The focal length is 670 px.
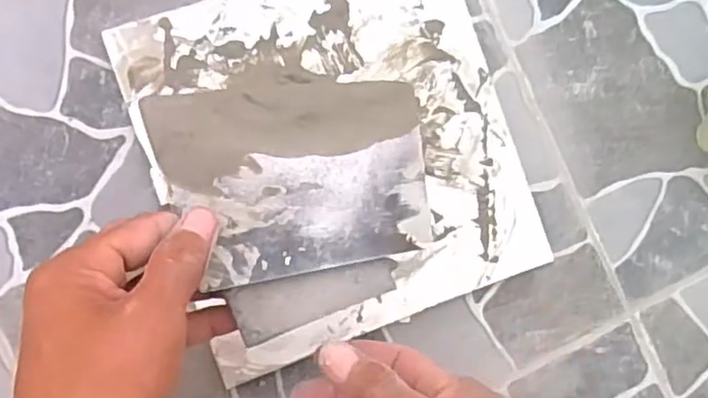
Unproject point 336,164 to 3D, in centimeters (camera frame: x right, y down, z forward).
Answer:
(-0.9, -1.8, 33.7)

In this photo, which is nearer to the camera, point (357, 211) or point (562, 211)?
point (357, 211)

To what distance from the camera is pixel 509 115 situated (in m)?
0.486

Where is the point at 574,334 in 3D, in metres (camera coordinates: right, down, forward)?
(0.164, 0.101, 0.497)

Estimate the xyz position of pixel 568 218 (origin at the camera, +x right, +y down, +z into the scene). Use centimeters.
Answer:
(15.9, 1.4, 49.7)

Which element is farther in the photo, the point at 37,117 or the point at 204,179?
the point at 37,117

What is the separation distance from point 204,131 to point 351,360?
0.415 ft

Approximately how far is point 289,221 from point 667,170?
33.5cm

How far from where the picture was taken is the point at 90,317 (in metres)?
0.252

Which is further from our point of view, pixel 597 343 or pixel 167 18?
pixel 597 343

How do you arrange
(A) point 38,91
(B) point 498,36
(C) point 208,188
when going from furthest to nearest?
(B) point 498,36, (A) point 38,91, (C) point 208,188

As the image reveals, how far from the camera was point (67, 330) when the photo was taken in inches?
9.75

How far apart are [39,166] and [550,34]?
0.372 meters

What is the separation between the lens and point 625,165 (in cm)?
50.5

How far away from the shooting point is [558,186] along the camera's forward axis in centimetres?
49.4

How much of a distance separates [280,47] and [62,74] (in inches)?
5.78

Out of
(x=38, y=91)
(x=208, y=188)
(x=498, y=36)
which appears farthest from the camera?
(x=498, y=36)

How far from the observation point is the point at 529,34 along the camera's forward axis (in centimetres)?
49.5

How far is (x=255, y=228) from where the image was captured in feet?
1.031

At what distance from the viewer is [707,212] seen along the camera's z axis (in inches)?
20.22

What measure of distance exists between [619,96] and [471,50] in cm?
12.1

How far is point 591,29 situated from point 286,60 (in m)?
0.230

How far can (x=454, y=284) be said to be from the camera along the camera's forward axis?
1.567ft
